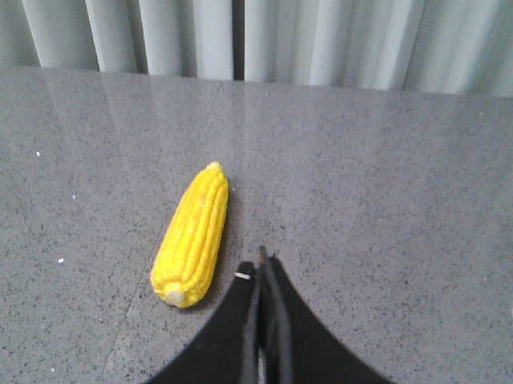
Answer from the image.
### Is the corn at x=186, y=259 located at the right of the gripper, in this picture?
No.

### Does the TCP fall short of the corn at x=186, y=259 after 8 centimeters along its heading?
Yes.

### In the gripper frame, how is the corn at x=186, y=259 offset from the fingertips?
5.8 centimeters left, 9.6 centimeters down, 17.3 centimeters forward.

